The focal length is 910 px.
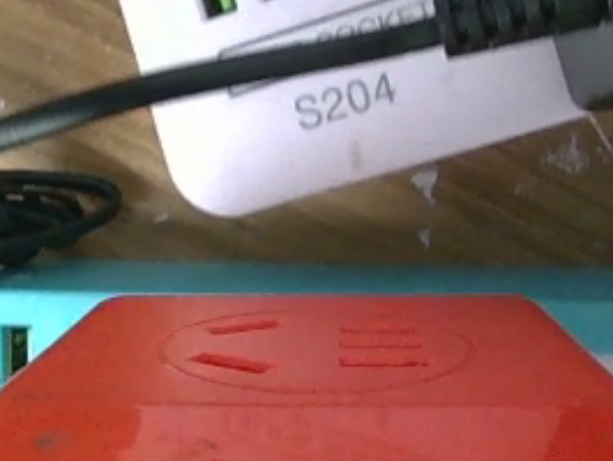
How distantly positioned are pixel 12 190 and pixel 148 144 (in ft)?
0.09

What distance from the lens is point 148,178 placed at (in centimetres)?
17.1

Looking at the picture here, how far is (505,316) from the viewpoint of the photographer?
107 millimetres

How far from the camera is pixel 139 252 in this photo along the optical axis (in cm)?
17.3

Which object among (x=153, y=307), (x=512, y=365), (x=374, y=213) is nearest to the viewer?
(x=512, y=365)

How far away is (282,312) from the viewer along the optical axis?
0.347 feet

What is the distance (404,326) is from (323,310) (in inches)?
0.44

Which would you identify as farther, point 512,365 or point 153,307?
point 153,307

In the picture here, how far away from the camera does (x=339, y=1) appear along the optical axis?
0.431ft

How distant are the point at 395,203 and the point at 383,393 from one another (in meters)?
0.09

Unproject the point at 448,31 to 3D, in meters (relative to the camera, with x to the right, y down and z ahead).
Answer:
(0.014, -0.019, 0.086)

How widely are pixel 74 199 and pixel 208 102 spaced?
46 mm

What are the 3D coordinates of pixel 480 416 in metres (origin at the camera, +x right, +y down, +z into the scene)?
(0.014, 0.014, 0.072)

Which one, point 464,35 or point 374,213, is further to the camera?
point 374,213

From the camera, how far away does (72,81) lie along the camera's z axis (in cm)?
17.1

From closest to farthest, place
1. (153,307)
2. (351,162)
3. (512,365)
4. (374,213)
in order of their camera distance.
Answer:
1. (512,365)
2. (153,307)
3. (351,162)
4. (374,213)

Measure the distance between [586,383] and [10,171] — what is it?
12.0 centimetres

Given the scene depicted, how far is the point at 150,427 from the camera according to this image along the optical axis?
2.73 inches

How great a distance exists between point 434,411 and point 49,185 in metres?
0.11

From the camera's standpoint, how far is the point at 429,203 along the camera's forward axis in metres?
0.16

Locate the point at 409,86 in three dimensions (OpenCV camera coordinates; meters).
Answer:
(0.015, -0.021, 0.131)

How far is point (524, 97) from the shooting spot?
12.8cm
